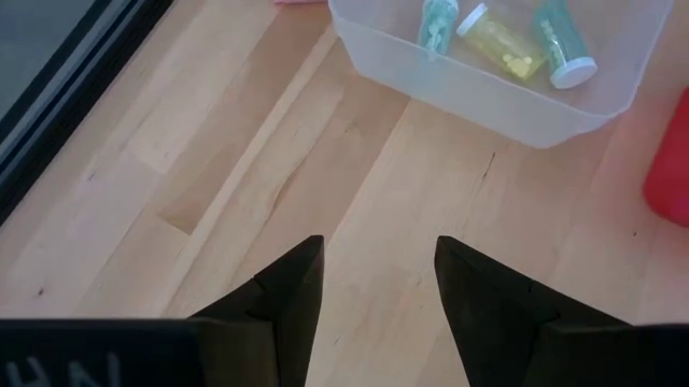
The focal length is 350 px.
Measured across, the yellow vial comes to 3 cm.
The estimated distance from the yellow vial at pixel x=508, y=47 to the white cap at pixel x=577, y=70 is 5 cm.
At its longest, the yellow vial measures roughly 7 cm.
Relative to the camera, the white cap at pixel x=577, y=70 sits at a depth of 24 cm.
